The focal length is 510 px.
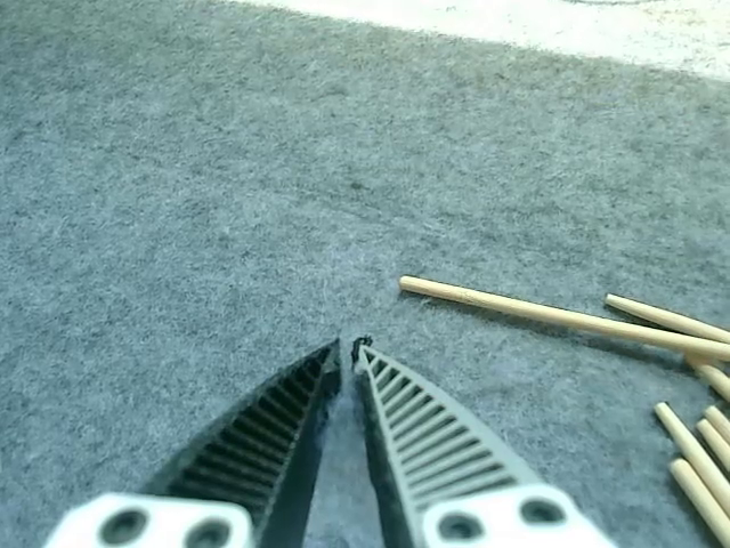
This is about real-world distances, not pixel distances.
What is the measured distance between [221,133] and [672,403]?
0.23 meters

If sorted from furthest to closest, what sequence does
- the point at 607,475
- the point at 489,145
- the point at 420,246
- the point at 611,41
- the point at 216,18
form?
the point at 216,18 > the point at 611,41 > the point at 489,145 > the point at 420,246 > the point at 607,475

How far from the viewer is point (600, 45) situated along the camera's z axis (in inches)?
9.92

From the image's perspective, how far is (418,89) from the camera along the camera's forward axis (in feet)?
0.84

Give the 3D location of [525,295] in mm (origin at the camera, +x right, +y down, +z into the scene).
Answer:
(60, 8, 193)

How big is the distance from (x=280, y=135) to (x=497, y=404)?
0.16 meters

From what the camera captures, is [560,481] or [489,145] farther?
[489,145]

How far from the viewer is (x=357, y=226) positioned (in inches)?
8.71

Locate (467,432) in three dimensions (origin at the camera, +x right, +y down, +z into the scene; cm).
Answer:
(1.9, 3.0, 9.7)

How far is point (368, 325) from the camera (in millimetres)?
197

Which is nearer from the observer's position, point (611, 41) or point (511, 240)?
point (511, 240)

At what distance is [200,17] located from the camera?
31.7 cm

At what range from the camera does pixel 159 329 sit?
0.698 ft

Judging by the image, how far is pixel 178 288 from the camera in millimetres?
221

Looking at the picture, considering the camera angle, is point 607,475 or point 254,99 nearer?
point 607,475

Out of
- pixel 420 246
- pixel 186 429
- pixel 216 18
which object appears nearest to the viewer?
pixel 186 429

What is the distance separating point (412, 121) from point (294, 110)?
6.2 centimetres

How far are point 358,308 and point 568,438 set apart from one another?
0.282 ft

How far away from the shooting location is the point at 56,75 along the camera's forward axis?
1.019ft

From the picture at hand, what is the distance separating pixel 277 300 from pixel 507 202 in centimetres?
10.3

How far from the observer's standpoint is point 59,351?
0.705 feet

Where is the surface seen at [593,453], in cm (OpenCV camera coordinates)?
(7.2, 5.7, 16.3)

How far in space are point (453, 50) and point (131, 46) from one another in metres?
0.19
